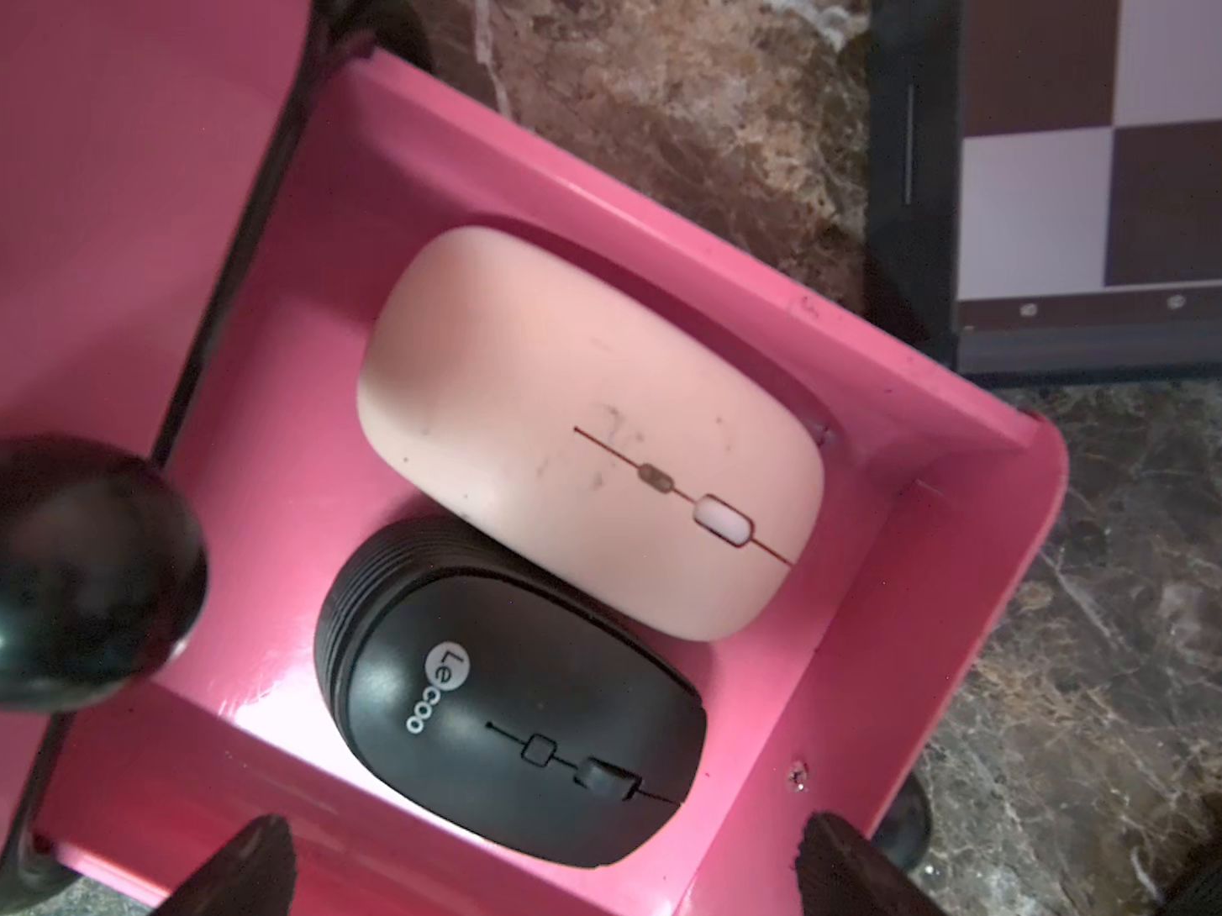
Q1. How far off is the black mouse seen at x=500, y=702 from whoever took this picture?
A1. 12.8 centimeters

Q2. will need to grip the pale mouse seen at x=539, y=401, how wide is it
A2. 5.6 centimeters

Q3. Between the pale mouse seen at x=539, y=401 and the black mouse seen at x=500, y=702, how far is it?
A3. 6.3 centimeters

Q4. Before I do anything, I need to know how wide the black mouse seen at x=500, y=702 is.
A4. 5.8 centimeters

